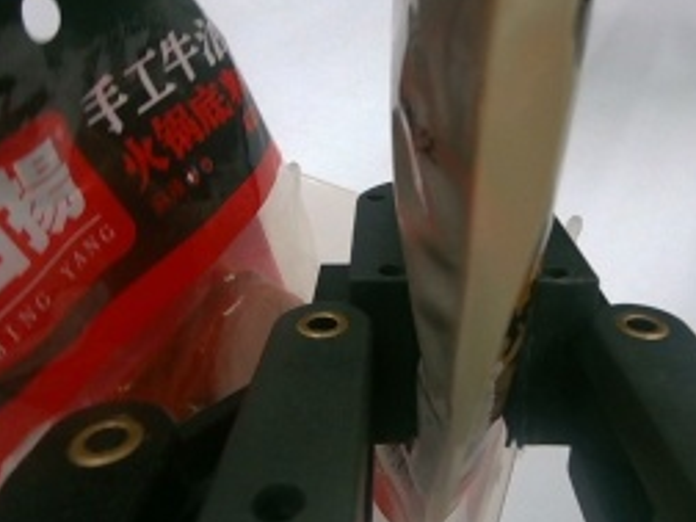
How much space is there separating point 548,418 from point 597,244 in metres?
0.197

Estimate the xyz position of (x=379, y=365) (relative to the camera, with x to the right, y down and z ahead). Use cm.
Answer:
(0.5, 1.5, 8.7)

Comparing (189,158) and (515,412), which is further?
(189,158)

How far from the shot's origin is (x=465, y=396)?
0.080 m

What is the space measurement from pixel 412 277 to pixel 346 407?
0.075 ft

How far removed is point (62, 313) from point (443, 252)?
77 mm

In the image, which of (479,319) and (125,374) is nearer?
(479,319)

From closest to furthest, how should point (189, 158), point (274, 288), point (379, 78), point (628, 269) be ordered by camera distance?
point (189, 158) → point (274, 288) → point (628, 269) → point (379, 78)

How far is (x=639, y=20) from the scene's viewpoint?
0.429 metres

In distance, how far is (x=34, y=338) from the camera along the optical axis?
11.0 centimetres

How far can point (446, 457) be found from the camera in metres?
0.085

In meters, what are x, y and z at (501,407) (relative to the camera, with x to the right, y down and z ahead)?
(0.022, 0.021, 0.085)

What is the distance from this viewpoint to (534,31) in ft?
0.183

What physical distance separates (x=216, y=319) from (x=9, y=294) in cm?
4.8

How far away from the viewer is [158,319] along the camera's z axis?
13.2cm

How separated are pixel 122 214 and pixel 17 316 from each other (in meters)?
0.028

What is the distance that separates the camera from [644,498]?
0.062m

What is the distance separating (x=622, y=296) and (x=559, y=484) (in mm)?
91

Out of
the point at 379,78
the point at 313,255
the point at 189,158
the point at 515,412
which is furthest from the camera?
the point at 379,78

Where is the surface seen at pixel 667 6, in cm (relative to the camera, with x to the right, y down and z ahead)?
(25.5, -20.3, 45.0)

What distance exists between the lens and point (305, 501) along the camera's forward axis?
0.053 metres

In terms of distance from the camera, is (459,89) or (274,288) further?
(274,288)

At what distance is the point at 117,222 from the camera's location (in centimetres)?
12.3
